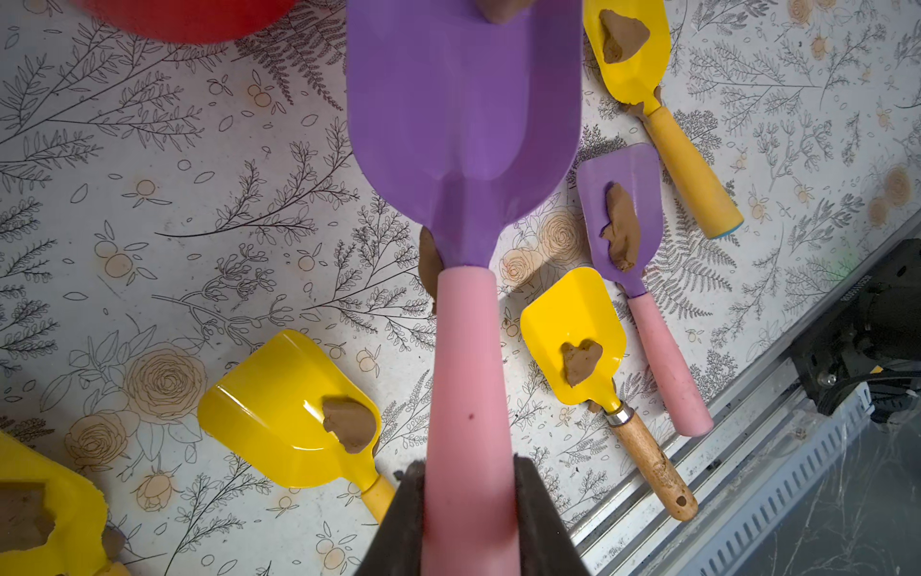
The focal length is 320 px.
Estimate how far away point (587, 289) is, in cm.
22.6
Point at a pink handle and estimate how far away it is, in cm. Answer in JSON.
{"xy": [689, 413], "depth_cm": 23.5}
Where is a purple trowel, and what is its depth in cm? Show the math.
Location: (631, 166)
Opposite edges: (614, 151), (665, 405)
Span in pixels = √((665 - 614)² + (405 - 151)²) = 259 px
Real span ≈ 18.1 cm
Depth = focal length · real span / span in pixels = 320 · 18.1 / 259 = 22.4 cm
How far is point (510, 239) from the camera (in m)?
0.233
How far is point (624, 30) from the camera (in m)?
0.237
